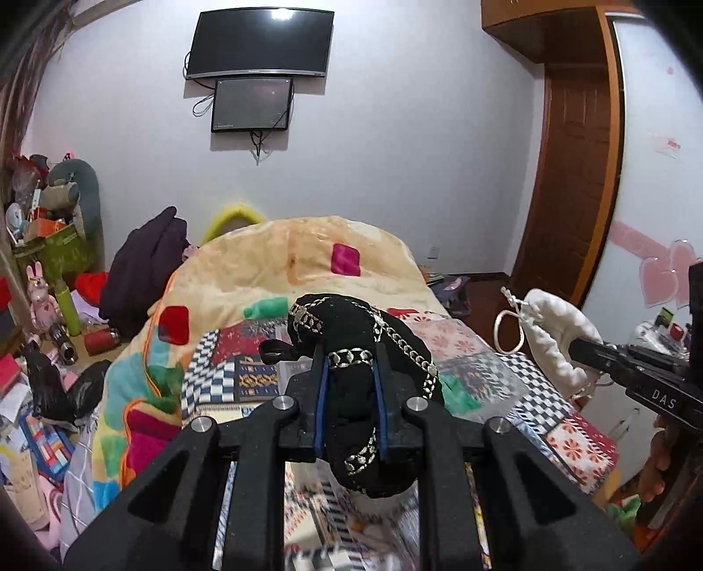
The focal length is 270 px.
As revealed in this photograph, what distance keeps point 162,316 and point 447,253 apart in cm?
181.1

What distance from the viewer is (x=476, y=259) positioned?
2003mm

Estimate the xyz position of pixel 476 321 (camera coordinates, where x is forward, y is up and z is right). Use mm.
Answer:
(1563, -236, 786)

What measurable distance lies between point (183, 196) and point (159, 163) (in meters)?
0.247

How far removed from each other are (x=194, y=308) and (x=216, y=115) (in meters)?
1.039

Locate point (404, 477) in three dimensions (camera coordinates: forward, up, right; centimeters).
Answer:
(7.7, -6.9, 1.8)

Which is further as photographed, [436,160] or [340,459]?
[436,160]

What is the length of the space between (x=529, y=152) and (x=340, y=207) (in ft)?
5.457

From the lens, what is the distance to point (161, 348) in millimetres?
444

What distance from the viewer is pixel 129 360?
0.399m

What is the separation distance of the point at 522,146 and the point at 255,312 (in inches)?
87.50

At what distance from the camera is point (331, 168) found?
138.2 cm

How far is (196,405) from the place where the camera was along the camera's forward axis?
250 millimetres

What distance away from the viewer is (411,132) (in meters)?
1.389

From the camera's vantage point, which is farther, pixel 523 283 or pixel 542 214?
pixel 523 283

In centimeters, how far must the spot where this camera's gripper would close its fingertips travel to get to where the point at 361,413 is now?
4.2

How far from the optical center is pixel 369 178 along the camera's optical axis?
146.6cm

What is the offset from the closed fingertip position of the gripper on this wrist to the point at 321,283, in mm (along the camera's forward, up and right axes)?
(500, 36, -72)

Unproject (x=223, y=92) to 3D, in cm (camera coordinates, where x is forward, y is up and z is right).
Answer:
(95.2, 92.3, -62.0)

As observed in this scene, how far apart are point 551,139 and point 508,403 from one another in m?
2.238

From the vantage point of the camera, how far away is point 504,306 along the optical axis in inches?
70.09

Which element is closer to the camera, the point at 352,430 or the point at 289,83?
the point at 352,430

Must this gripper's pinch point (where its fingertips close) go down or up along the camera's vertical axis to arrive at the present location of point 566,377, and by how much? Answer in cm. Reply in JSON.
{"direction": "down", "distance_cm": 3.5}

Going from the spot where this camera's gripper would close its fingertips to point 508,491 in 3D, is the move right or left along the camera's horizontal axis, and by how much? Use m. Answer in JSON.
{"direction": "right", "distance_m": 0.037}

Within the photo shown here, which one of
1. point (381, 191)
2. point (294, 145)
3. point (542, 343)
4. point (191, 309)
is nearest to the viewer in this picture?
point (542, 343)

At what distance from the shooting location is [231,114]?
1.020 meters

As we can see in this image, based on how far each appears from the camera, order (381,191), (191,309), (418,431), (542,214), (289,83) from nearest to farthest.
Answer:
1. (418,431)
2. (191,309)
3. (289,83)
4. (381,191)
5. (542,214)
